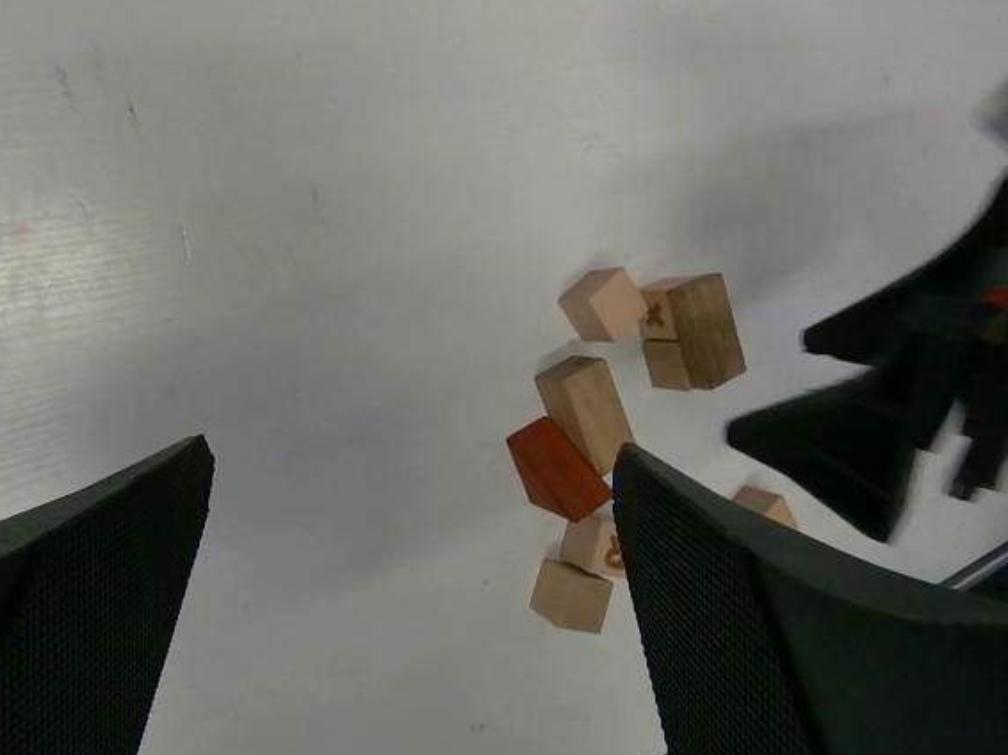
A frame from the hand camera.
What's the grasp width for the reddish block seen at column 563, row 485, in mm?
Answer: The width of the reddish block seen at column 563, row 485 is 38 millimetres.
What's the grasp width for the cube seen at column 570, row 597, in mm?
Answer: The width of the cube seen at column 570, row 597 is 41 millimetres.
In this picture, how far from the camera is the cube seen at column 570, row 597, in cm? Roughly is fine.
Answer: The camera is separated from the cube seen at column 570, row 597 by 38 centimetres.
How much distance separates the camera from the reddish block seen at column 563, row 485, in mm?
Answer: From the lens, the reddish block seen at column 563, row 485 is about 369 millimetres away.
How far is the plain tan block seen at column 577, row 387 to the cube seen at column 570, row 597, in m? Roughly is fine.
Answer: The actual distance between the plain tan block seen at column 577, row 387 and the cube seen at column 570, row 597 is close to 0.12 metres.
